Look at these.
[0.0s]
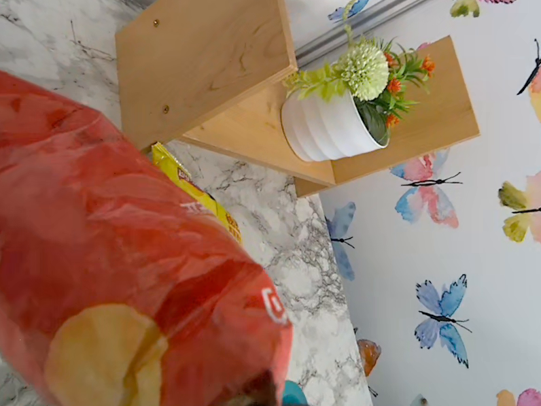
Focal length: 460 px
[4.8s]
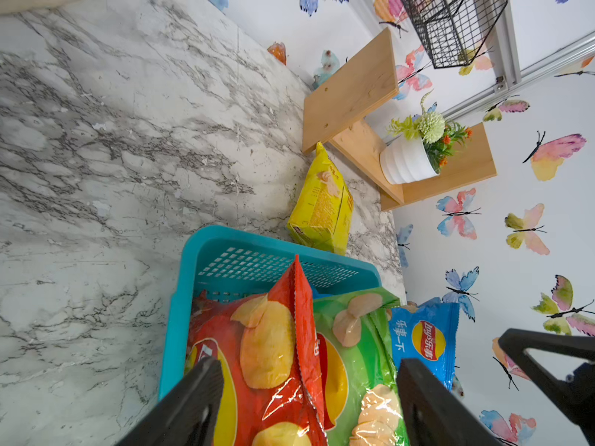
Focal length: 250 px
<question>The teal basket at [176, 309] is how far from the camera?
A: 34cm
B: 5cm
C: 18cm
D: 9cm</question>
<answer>C: 18cm</answer>
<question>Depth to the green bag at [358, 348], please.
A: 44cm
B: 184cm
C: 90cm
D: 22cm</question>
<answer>D: 22cm</answer>
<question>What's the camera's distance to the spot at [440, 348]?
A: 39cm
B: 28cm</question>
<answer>B: 28cm</answer>
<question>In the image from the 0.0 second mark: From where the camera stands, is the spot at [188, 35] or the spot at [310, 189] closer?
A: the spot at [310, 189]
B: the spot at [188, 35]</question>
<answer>B: the spot at [188, 35]</answer>
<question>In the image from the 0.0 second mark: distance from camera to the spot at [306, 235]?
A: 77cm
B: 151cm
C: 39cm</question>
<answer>A: 77cm</answer>
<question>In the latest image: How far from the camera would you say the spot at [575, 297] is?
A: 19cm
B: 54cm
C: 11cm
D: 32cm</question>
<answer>B: 54cm</answer>
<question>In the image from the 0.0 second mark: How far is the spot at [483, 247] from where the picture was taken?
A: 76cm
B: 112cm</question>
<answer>A: 76cm</answer>
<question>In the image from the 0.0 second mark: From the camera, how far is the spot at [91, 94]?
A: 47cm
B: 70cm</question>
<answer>A: 47cm</answer>
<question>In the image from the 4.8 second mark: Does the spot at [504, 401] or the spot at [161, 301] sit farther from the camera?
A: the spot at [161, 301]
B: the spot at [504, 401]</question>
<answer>B: the spot at [504, 401]</answer>
